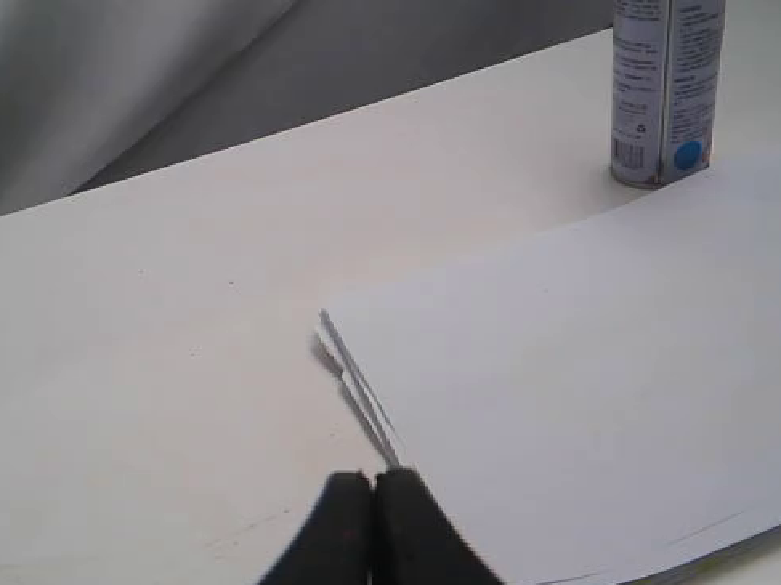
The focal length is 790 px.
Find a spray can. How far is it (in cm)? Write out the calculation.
Location: (669, 88)
Opposite edges: (611, 92), (715, 95)
Span in pixels = √((715 − 611)² + (95 − 92)²) = 104 px
True span ≈ 6.0 cm
Distance = focal length × true span / span in pixels = 790 × 6.0 / 104 = 45.6 cm
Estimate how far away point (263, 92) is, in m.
0.930
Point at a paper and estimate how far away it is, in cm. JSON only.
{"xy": [626, 369], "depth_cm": 36.5}
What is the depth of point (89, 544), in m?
0.346
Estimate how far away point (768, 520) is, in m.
0.292
